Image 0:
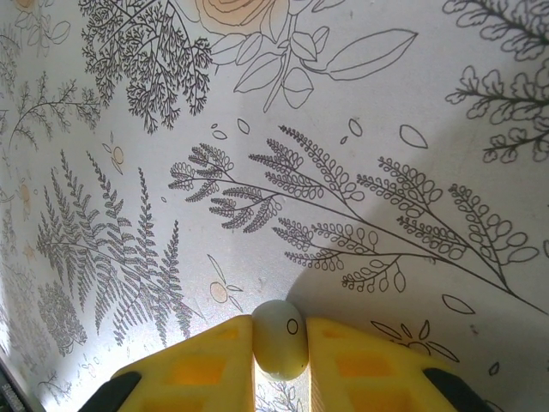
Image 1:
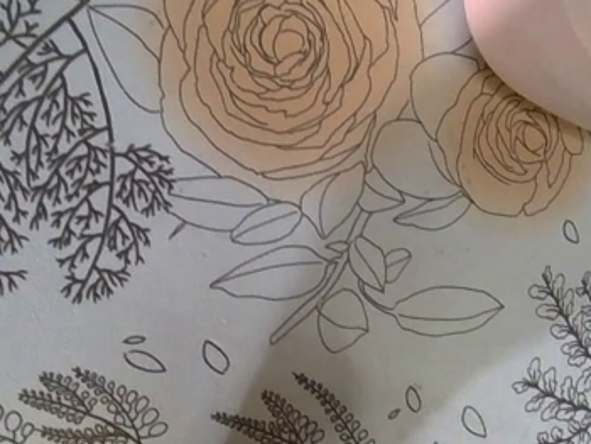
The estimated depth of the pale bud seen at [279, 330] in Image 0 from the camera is 9 cm.
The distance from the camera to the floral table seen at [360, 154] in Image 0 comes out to 8 cm.
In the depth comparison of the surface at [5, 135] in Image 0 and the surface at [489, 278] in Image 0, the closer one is the surface at [489, 278] in Image 0.
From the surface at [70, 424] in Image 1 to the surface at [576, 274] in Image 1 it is 9 cm.
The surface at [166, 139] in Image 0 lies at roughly 12 cm from the camera.
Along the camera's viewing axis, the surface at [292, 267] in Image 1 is 10 cm out.
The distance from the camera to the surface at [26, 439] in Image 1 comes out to 9 cm.
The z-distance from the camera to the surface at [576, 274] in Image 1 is 12 cm.
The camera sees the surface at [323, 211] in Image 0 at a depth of 9 cm.
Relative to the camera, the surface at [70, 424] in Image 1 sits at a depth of 9 cm.
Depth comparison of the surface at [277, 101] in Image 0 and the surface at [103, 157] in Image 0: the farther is the surface at [103, 157] in Image 0.
